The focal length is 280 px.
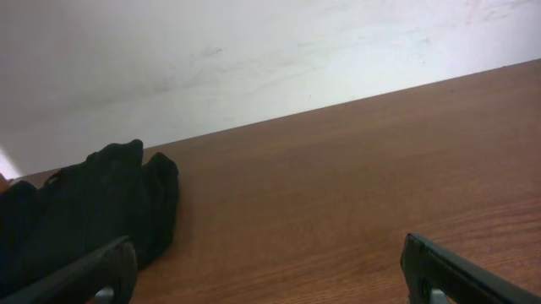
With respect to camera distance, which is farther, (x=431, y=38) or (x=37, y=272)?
(x=431, y=38)

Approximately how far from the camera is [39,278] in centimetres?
28.3

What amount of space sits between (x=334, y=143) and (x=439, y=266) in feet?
1.360

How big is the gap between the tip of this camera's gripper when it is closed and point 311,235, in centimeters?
23.4

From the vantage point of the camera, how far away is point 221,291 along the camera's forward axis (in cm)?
27.5

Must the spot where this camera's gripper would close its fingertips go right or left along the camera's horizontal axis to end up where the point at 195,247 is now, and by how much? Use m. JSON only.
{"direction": "left", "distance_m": 0.091}

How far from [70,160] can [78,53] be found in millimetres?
248

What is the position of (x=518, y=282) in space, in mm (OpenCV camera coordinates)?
(208, 109, 229)

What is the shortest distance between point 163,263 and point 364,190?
266mm

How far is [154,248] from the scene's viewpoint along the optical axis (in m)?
0.295

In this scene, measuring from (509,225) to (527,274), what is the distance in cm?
5.8

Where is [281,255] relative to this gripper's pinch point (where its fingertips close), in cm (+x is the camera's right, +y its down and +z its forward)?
(1.2, 7.8, 20.4)

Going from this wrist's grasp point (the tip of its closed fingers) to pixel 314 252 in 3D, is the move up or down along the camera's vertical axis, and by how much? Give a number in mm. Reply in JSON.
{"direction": "down", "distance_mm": 74}

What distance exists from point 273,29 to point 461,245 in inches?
18.33

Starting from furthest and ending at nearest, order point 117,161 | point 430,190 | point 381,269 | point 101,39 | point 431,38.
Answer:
1. point 431,38
2. point 101,39
3. point 117,161
4. point 430,190
5. point 381,269

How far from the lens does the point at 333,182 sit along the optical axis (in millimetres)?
390

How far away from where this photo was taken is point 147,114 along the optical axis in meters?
0.591

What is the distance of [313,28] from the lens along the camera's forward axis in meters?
0.543

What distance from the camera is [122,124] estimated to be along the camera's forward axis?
596 mm

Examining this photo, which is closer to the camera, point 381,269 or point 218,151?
point 381,269

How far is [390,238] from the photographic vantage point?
0.290 metres

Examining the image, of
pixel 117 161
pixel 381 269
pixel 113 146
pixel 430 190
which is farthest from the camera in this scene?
pixel 113 146

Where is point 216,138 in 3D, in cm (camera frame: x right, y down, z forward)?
(-11.8, -3.0, 59.4)

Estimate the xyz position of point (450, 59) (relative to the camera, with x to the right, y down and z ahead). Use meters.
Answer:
(0.400, -0.208, 0.605)

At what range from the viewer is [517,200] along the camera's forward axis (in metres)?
0.301

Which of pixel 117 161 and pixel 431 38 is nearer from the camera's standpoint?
pixel 117 161
